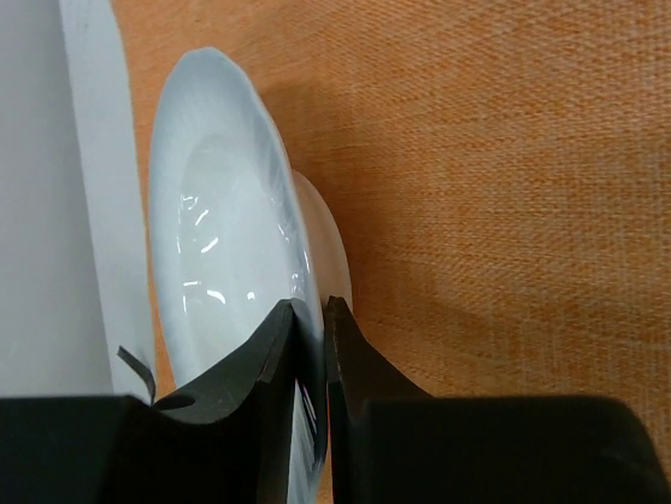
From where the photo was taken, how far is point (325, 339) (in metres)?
0.11

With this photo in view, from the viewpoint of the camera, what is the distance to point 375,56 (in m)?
0.16

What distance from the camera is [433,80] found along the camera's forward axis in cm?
14.2

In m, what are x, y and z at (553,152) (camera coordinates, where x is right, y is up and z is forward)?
(0.054, 0.025, 0.118)

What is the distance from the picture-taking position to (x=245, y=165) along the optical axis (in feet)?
0.64

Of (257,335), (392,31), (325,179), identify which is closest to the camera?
(257,335)

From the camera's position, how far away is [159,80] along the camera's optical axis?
0.30 meters

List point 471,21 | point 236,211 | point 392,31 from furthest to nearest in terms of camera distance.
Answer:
point 236,211, point 392,31, point 471,21

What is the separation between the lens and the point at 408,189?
0.513 feet

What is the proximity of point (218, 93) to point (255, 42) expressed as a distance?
0.173ft

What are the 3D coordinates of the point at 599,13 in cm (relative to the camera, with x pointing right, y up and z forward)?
(5.9, 5.3, 10.5)

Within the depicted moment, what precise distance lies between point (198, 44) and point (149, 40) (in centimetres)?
6.9

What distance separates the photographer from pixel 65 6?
20.90 inches

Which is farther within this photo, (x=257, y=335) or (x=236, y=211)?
(x=236, y=211)

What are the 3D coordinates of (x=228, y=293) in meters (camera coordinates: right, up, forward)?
(-0.052, -0.020, 0.231)

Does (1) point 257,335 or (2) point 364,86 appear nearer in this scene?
(1) point 257,335

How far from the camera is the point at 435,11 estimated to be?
13.7cm

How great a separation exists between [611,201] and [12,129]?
695 millimetres

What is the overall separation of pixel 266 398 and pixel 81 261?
2.210 feet

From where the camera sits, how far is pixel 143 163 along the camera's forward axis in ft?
1.10

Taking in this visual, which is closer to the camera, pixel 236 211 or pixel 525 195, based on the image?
pixel 525 195

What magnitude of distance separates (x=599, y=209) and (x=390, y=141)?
7.0cm

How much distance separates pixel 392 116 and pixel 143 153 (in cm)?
23.5
